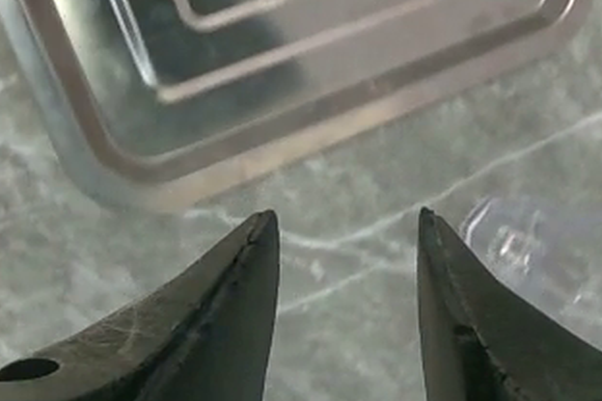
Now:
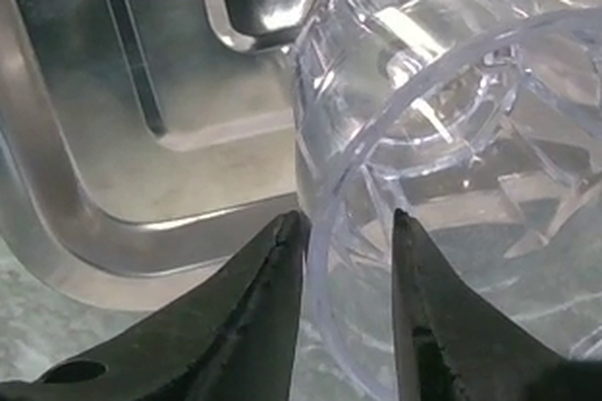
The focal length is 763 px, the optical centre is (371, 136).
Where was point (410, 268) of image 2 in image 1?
on the gripper
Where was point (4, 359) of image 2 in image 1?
[63, 276]
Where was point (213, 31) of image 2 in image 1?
[182, 19]
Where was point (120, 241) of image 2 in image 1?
[138, 169]
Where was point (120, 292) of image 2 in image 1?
[143, 202]
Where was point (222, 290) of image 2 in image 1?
on the gripper
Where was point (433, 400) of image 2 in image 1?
on the gripper
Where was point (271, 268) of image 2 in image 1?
on the gripper
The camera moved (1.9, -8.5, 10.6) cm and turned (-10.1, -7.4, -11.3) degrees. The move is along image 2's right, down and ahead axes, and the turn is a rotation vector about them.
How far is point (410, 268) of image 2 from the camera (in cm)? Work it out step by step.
Match in image 1: it moves with the camera, so can't triangulate
Estimated depth ≈ 11.1 cm
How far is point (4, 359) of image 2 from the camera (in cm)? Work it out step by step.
Match in image 1: (63, 276)
Lens distortion: small
Corrected for the turn = (63, 276) rotated by (10.1, 7.4, 11.3) degrees = (167, 88)
Disparity in y = 88 - 359 = -271 px
Pixels from centre = 88 - 136 = -48 px
Depth = (focal length × move down - pixels from centre × move ahead) / disparity = (763 × (-8.5) - (-48) × 10.6) / (-271) = (-6485.5 - (-508.8)) / (-271) = -5976.7 / (-271) = 22.1 cm
